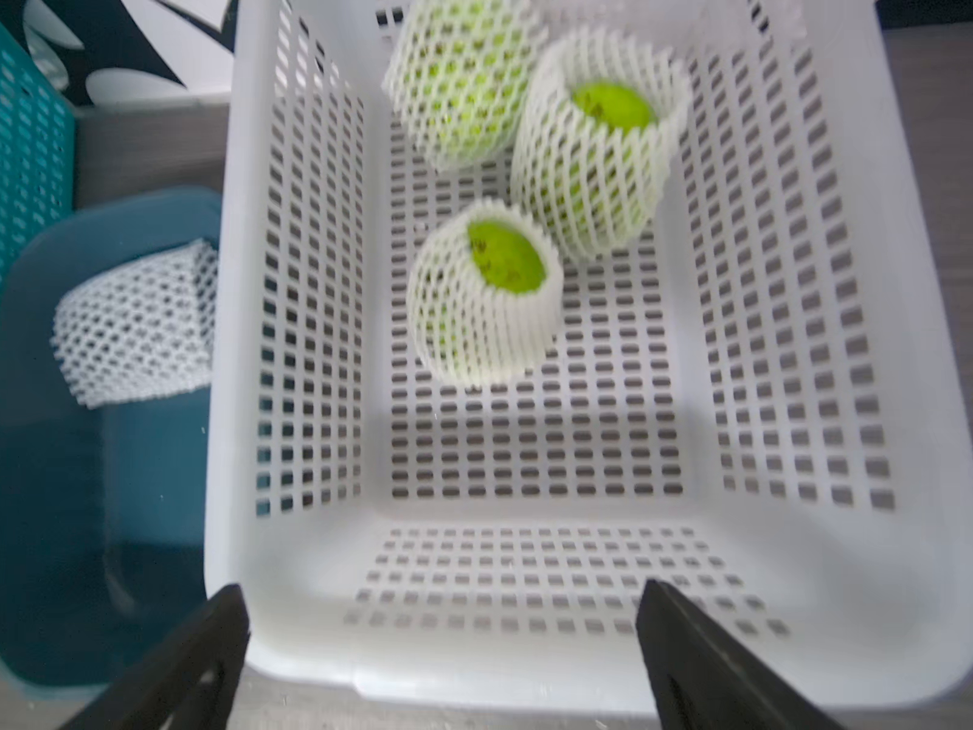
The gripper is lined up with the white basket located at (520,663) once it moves 2.3 cm right and 5.8 cm down.
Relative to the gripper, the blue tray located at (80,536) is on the left.
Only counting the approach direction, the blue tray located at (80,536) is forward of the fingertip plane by 11.8 cm.
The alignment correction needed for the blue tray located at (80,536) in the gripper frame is 23.2 cm left and 11.2 cm down.
